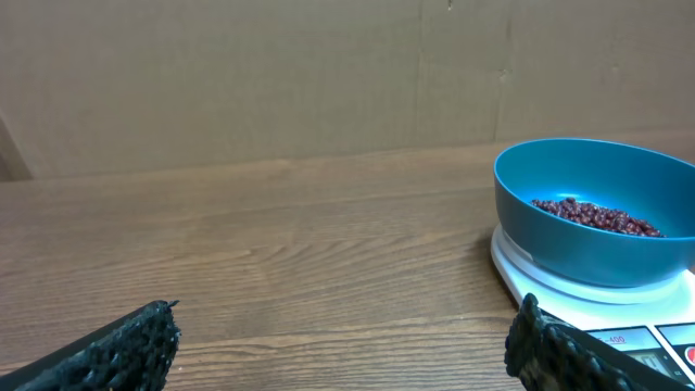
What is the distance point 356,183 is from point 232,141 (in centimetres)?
23.5

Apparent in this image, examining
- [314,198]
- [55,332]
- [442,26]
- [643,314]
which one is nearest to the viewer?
[643,314]

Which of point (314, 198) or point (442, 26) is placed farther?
point (442, 26)

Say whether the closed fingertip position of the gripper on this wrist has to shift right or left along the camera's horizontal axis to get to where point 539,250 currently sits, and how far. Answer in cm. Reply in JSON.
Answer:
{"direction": "right", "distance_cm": 15.0}

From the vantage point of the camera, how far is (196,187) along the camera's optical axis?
53.3 cm

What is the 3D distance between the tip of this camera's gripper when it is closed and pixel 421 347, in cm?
20.7

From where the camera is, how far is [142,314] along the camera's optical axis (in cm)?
8.3

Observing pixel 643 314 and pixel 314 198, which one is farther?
pixel 314 198

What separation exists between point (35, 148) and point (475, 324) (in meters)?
0.705

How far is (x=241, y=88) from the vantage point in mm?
555

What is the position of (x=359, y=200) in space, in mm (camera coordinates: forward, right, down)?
(472, 14, 5)

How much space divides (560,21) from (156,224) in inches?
26.15

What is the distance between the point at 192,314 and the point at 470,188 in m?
0.368

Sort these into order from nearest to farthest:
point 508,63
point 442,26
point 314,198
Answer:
1. point 314,198
2. point 442,26
3. point 508,63

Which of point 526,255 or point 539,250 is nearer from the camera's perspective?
point 539,250

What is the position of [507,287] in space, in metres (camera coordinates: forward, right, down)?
(0.324, 0.146, 0.083)

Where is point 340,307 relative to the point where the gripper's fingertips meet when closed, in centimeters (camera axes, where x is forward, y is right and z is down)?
(21.9, -0.7, 6.5)

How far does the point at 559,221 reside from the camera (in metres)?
0.244

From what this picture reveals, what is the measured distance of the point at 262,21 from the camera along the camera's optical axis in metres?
0.511

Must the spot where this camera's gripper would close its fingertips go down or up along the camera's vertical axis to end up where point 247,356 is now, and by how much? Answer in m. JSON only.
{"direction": "down", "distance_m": 0.092}

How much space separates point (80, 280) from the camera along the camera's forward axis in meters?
0.364

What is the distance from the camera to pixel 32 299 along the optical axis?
0.345 m

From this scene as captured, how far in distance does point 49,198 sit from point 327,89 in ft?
1.499

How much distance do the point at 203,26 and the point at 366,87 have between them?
25.7 cm

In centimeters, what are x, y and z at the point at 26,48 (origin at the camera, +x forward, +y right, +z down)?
(50.0, -46.1, -21.2)

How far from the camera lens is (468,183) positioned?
49.8 centimetres

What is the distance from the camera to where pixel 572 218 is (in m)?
0.318
